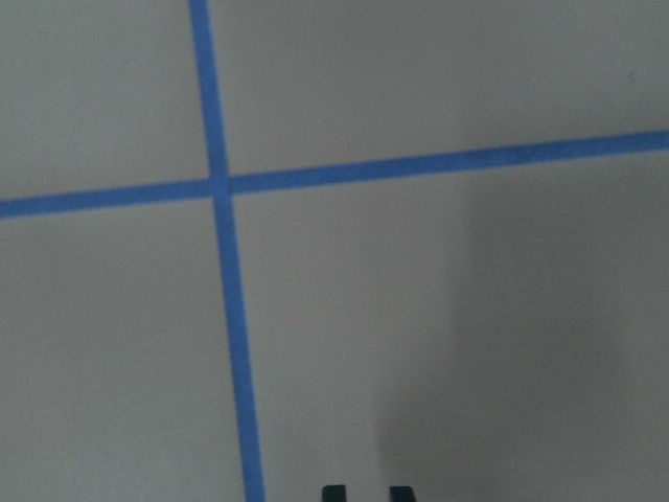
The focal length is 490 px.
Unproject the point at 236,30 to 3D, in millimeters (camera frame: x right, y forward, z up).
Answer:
(-48, 238, 109)

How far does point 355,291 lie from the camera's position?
0.23 meters

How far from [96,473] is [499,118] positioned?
25.5cm

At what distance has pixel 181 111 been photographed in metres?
0.24

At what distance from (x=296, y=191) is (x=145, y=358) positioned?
107 mm

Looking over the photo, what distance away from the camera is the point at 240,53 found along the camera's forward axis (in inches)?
9.35

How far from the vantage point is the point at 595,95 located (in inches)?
9.04

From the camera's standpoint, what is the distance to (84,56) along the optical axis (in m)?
0.24

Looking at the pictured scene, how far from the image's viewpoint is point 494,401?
0.731 ft

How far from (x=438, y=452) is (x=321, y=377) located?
63 mm

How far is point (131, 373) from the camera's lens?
0.23 metres

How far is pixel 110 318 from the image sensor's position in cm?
23.3

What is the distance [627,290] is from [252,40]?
0.21m

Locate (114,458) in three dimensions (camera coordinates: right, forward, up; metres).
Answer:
(-0.105, 0.230, -0.098)

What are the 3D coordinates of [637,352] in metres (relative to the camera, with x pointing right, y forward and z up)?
(0.139, 0.222, -0.046)

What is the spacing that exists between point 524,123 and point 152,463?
0.783 ft

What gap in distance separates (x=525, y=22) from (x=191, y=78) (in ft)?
0.54

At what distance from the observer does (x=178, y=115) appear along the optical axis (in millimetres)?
237
